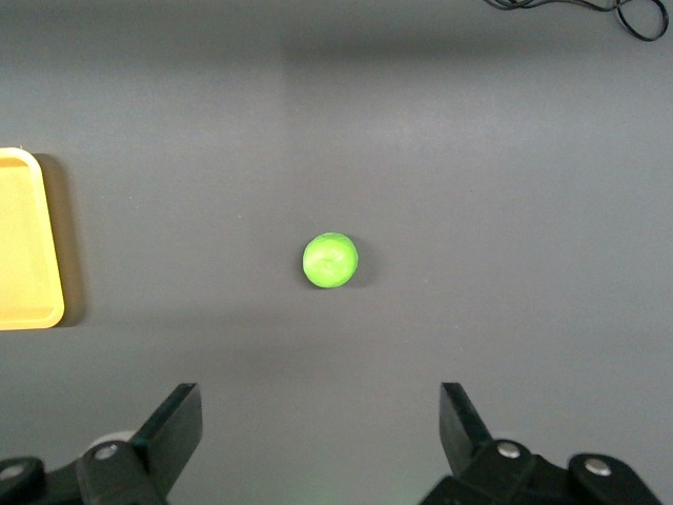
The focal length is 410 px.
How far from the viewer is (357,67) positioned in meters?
0.565

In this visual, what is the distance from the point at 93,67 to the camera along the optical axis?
22.55 inches

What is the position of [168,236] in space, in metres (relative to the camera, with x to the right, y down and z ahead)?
(-0.256, -0.027, 0.610)

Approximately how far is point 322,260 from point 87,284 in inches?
14.97

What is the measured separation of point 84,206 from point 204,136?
213mm

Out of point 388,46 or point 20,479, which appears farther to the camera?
point 388,46

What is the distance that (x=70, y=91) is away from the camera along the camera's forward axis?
1.899 ft

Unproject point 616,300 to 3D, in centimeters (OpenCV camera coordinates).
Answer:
(42.0, 7.0, 61.0)

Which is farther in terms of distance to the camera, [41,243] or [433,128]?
[41,243]

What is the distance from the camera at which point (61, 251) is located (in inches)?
24.34

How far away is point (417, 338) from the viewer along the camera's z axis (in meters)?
0.628

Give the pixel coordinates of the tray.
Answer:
[32, 254]

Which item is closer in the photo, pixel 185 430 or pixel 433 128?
pixel 185 430

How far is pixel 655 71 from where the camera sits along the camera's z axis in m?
0.555

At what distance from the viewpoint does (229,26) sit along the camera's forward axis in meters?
0.560

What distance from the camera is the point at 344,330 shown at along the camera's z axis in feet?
2.062

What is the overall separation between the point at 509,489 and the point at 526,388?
62.6 centimetres

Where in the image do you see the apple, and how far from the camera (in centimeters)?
(331, 260), 53.9 centimeters

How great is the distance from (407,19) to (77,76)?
18.61 inches
